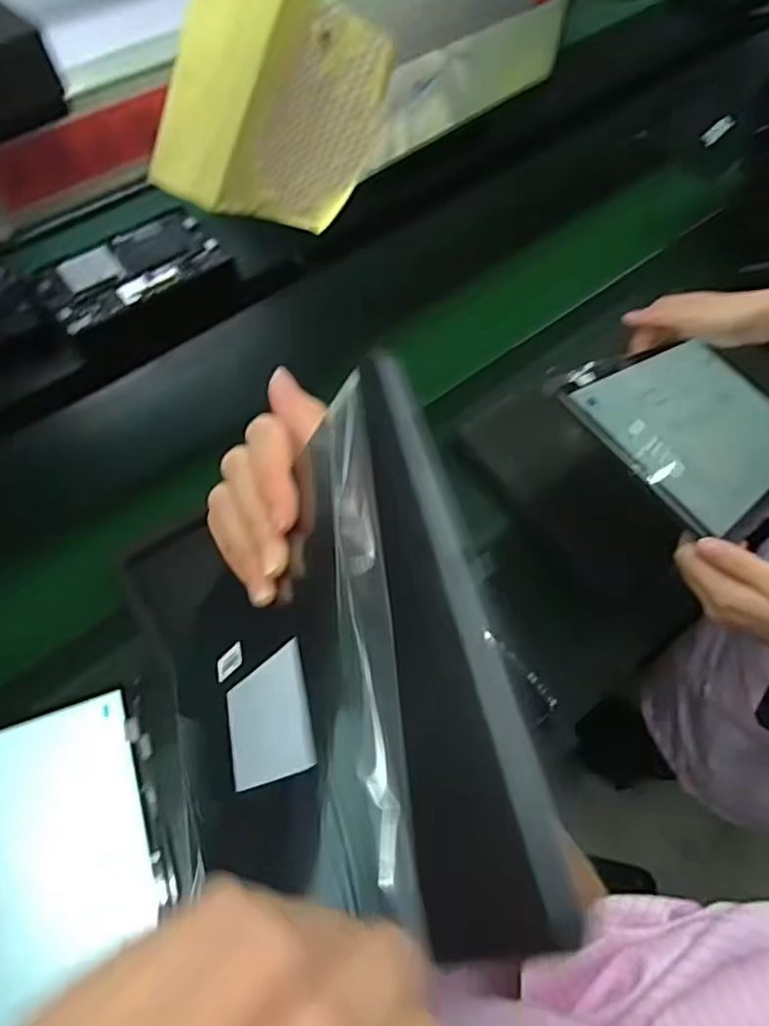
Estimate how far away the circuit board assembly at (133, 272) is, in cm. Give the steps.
Endpoints: (47, 308), (206, 232)
Real size ≈ 26.3 cm
Size in pixels = √((206 − 47)² + (308 − 232)²) = 176 px
Focal length ≈ 600 px
Depth = focal length × real size / size in pixels = 600 × 26.3 / 176 = 89.7 cm
